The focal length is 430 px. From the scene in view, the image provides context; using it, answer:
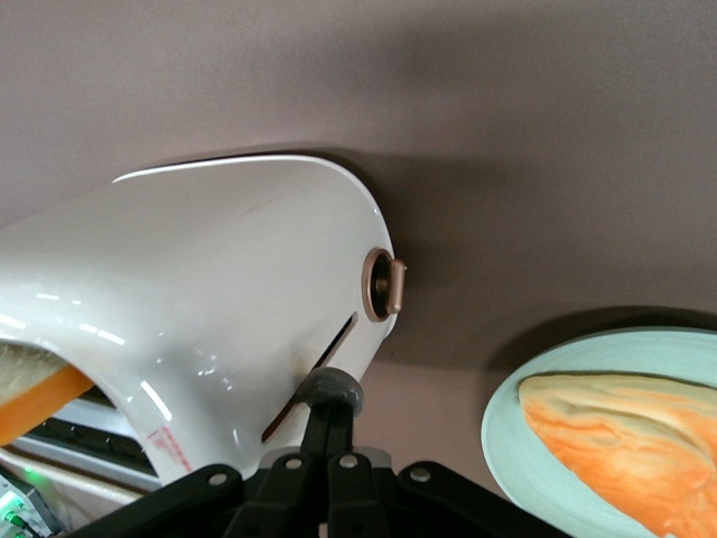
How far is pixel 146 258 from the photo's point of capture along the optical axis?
0.150 m

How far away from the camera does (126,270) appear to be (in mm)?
145

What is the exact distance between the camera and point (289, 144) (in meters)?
0.259

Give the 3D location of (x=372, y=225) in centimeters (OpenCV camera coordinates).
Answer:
(0.5, -2.4, 23.1)

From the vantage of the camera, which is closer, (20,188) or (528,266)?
(528,266)

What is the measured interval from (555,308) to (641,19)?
0.144 meters

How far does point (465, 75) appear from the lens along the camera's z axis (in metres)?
0.205

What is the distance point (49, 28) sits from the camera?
286mm

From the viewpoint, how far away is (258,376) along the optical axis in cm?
14.8

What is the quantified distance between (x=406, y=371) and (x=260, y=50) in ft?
0.746

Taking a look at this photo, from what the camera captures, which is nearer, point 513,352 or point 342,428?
point 342,428

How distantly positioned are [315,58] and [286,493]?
21.0cm

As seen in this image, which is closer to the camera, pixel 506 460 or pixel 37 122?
pixel 506 460

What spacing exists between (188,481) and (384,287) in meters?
0.144

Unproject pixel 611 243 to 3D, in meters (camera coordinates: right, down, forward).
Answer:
(0.126, -0.013, 0.217)

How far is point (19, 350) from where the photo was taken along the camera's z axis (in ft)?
0.595

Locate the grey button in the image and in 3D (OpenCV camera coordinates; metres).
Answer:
[325, 389], at (-0.013, 0.043, 0.154)

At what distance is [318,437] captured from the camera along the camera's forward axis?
126 mm

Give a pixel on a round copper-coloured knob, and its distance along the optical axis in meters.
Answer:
[383,285], 0.228 meters
